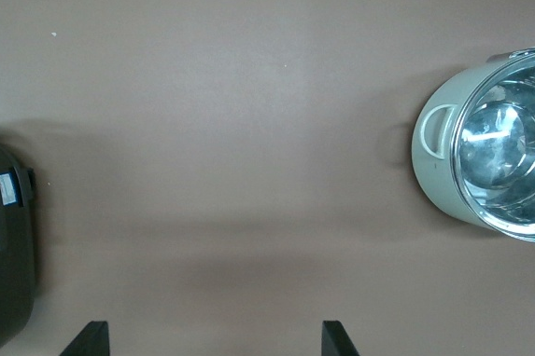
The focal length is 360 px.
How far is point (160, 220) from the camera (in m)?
0.62
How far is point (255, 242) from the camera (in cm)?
61.8
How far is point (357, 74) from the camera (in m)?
0.57
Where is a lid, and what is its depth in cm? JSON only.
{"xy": [494, 132], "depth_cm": 55.2}
